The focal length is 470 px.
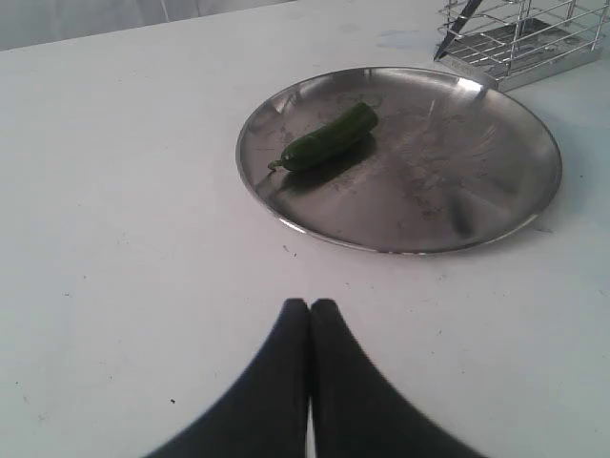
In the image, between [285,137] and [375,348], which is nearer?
[375,348]

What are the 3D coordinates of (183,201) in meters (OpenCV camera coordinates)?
(-0.094, -0.004, 0.366)

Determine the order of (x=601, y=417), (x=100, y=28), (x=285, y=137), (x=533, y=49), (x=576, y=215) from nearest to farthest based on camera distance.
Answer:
1. (x=601, y=417)
2. (x=576, y=215)
3. (x=285, y=137)
4. (x=533, y=49)
5. (x=100, y=28)

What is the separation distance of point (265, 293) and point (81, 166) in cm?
22.6

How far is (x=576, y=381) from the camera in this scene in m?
0.240

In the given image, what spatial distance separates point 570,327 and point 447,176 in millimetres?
145

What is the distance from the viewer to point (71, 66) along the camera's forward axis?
58.2cm

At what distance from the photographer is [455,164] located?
382mm

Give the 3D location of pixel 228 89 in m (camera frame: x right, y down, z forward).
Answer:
(-0.082, -0.128, 0.512)

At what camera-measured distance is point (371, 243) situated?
31.8cm

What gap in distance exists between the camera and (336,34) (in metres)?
0.611

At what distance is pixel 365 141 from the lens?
41.0 centimetres

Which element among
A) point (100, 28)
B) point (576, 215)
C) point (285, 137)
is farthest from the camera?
point (100, 28)

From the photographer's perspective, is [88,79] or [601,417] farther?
[88,79]

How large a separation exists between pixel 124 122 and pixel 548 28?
48.2 cm

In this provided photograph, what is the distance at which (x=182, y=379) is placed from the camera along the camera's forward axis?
0.250m

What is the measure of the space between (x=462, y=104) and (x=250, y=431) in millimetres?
417

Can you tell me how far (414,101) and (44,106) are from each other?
1.261ft

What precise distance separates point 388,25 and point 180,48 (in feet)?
0.901

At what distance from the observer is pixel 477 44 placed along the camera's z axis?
0.540m

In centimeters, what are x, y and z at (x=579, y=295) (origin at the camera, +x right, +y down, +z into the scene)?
(16.3, 5.2, 28.1)

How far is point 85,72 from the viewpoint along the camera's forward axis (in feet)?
1.861

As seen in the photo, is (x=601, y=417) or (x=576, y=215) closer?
(x=601, y=417)
